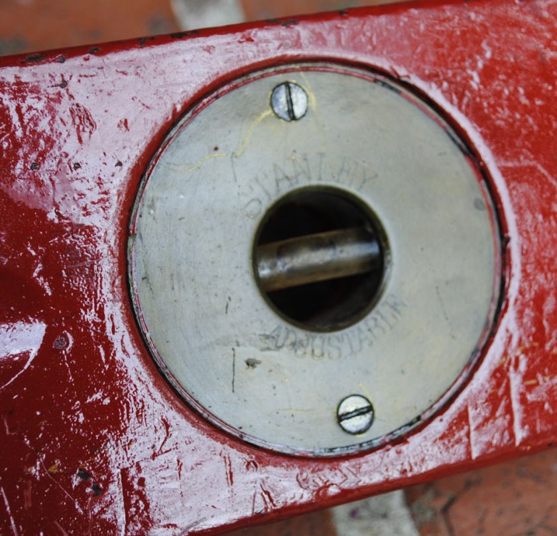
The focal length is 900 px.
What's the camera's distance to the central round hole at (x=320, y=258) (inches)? 5.7 inches
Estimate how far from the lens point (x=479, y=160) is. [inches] 5.5 inches
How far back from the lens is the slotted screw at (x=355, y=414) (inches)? 5.3 inches
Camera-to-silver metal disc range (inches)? 5.2 inches
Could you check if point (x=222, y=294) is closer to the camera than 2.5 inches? no
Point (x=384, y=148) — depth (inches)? 5.4 inches
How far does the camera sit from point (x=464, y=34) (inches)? 5.5 inches
